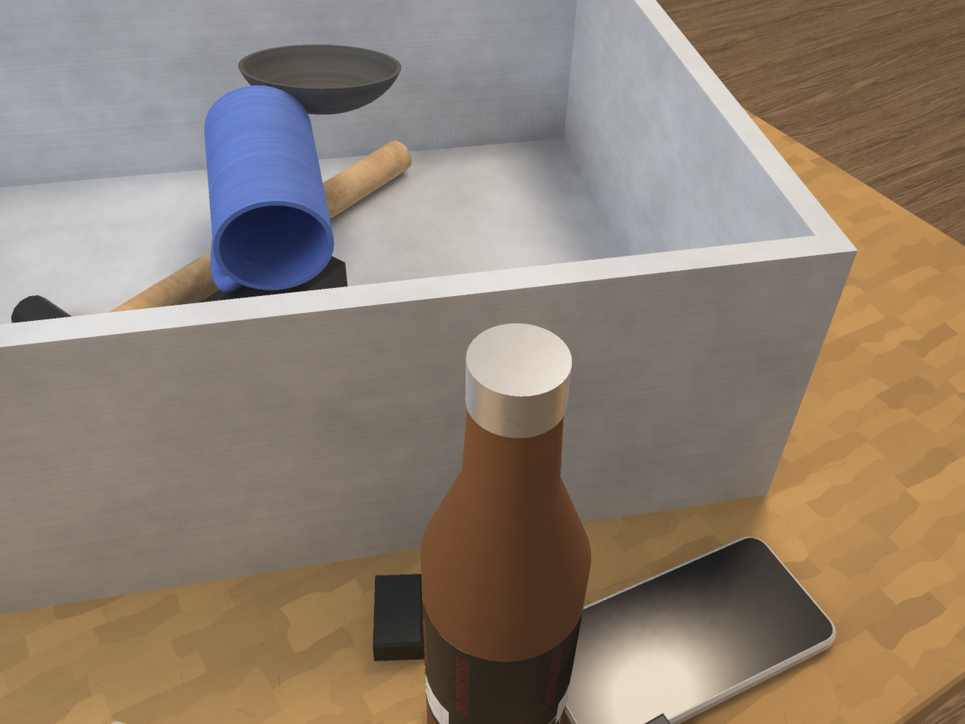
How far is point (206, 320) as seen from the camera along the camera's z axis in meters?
0.366

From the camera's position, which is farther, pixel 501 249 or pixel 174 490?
pixel 501 249

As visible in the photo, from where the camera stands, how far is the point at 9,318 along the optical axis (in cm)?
61.4

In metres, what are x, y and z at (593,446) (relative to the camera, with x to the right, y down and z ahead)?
(0.055, 0.042, 0.465)

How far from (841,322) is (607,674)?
0.320m

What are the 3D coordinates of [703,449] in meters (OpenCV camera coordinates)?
(0.114, 0.045, 0.485)

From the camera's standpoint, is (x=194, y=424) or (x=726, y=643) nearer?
(x=194, y=424)

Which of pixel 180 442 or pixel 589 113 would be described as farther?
pixel 589 113

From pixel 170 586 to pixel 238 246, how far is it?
0.196 meters

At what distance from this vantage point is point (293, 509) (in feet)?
1.482

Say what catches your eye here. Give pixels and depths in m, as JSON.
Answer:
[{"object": "phone", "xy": [692, 637], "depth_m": 0.451}, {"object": "mug", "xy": [262, 173], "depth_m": 0.508}]

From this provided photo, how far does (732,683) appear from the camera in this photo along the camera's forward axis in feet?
1.427

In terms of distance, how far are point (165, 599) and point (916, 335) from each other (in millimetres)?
494

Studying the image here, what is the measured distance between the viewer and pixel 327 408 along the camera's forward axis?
0.409m

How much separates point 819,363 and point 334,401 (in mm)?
344

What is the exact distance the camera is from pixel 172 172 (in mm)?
743

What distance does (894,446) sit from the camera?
0.554 metres

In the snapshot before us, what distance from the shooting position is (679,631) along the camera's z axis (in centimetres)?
45.3
